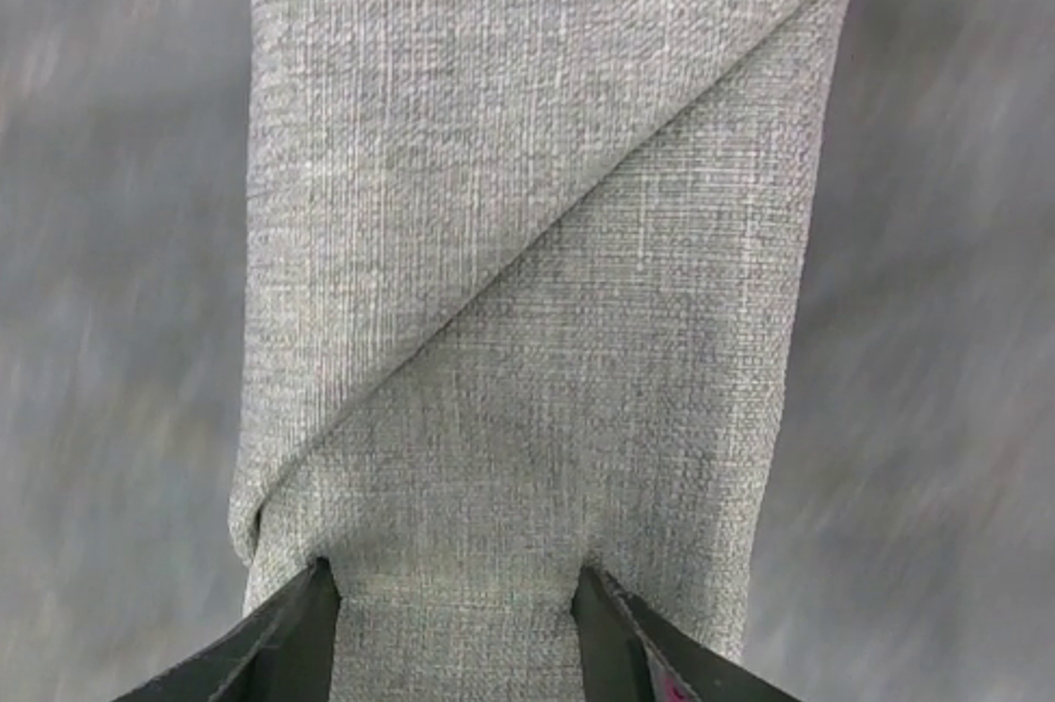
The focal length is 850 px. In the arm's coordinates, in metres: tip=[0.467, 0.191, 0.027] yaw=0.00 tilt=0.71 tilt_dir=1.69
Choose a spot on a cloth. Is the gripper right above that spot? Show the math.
Cloth: pixel (536, 165)
Where the gripper would land: (455, 590)
Error right in the picture ≈ 0.014 m
Error up in the picture ≈ 0.071 m
Picture right, in the arm's axes = (cos(yaw), sin(yaw)) = (cos(0.00), sin(0.00)) = (1.000, 0.000)
Picture up, in the arm's axes = (-sin(yaw), cos(yaw)) = (0.000, 1.000)
Move = error right × picture right + error up × picture up = 0.014 × (1.000, 0.000) + 0.071 × (0.000, 1.000) = (0.014, 0.071) m
Target = tip + move = (0.467, 0.191) + (0.014, 0.071) = (0.481, 0.262) m
Distance to move = √(0.014² + 0.071²) = 0.072 m
Lined up (within 0.02 m)? 0.072 ≥ 0.02, so no
